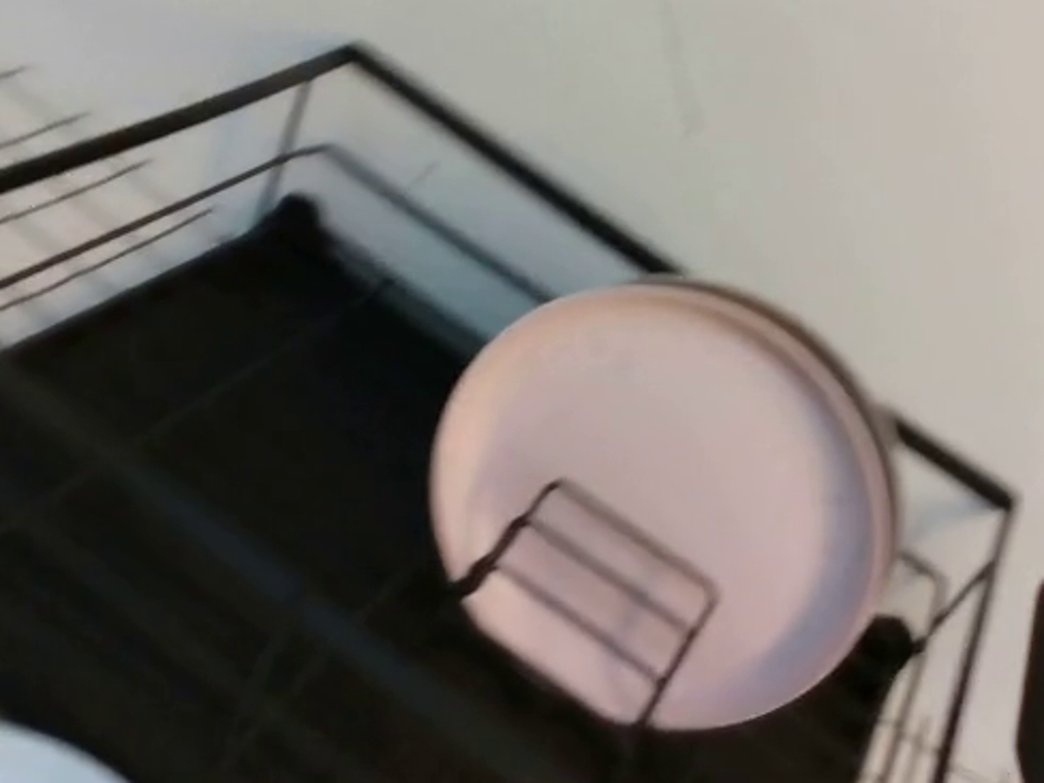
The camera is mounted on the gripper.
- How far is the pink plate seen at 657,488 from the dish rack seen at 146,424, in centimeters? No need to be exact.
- 23 centimeters
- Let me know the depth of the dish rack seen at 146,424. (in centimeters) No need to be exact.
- 56 centimeters
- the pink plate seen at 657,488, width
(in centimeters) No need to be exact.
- 18 centimeters
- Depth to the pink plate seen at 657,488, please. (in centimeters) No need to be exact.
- 50 centimeters
